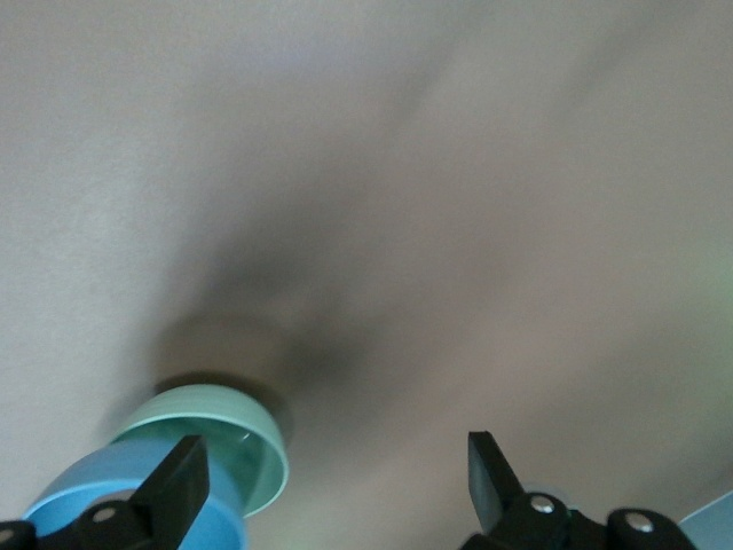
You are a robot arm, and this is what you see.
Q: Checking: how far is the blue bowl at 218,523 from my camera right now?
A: 27.2 cm.
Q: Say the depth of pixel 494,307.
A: 34.7 cm.
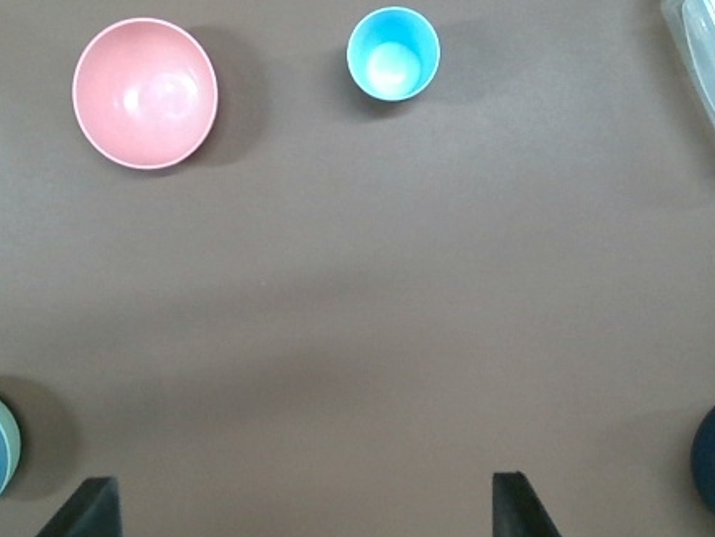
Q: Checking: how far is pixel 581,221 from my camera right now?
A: 60.8 cm.
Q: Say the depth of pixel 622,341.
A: 62.1 cm.
